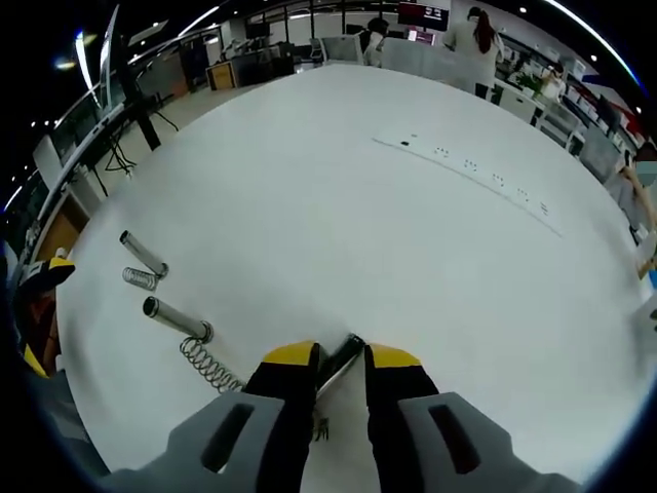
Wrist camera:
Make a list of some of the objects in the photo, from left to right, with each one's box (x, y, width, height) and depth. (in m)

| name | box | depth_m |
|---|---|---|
| silver metal tube | [143, 297, 71, 46] | 0.083 |
| metal spring | [180, 337, 65, 57] | 0.112 |

